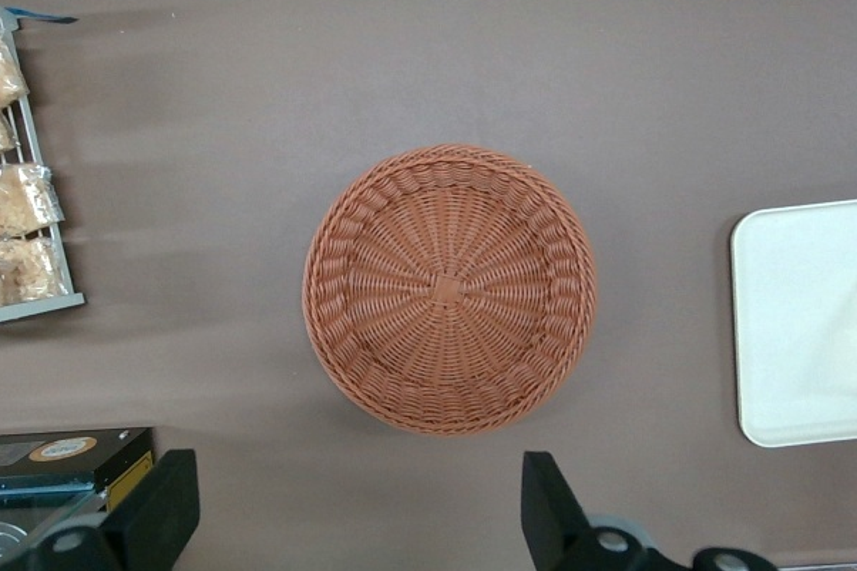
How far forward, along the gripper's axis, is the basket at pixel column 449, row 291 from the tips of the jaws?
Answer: 0.429 metres
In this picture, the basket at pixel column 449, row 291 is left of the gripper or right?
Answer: right
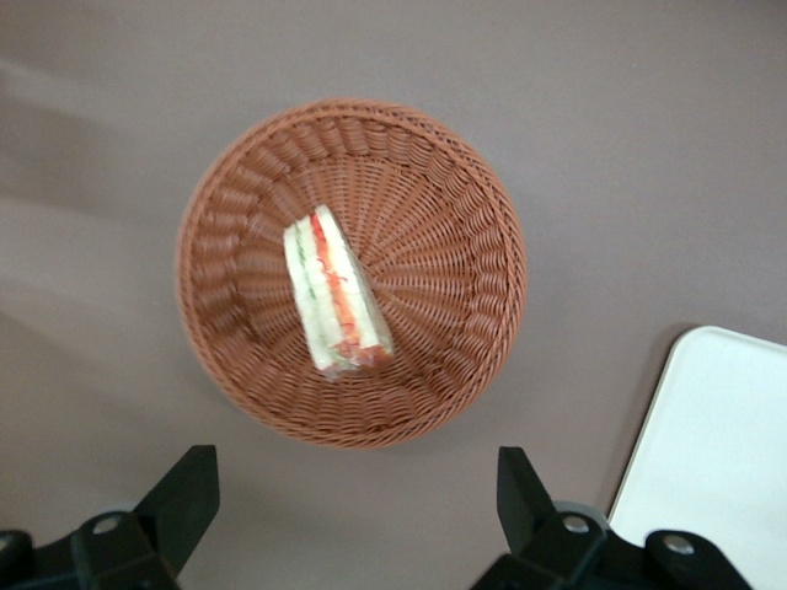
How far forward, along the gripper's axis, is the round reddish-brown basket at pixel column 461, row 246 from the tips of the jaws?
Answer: 0.286 metres
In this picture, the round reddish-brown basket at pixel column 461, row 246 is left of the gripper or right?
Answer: right
